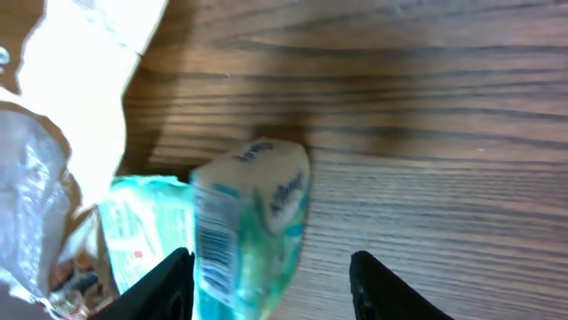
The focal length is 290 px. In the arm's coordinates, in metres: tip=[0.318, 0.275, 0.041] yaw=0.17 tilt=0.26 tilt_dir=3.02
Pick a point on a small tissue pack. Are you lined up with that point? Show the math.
Small tissue pack: at (253, 213)
Going straight down, the gripper lands at: (295, 226)
Offset right in the image ≈ -0.009 m
Offset up in the image ≈ 0.017 m
Image right, in the arm's axes = (cos(yaw), sin(yaw)) = (cos(0.17), sin(0.17)) = (0.986, 0.169)
Image up, in the arm's axes = (-sin(yaw), cos(yaw)) = (-0.169, 0.986)
Move = offset right × image right + offset up × image up = -0.009 × (0.986, 0.169) + 0.017 × (-0.169, 0.986) = (-0.012, 0.015) m
New position = tip + move = (0.318, 0.275) + (-0.012, 0.015) = (0.306, 0.290) m
Length of the move = √((-0.012)² + 0.015²) = 0.019 m
Lined up (within 0.02 m)? 0.019 < 0.02, so yes
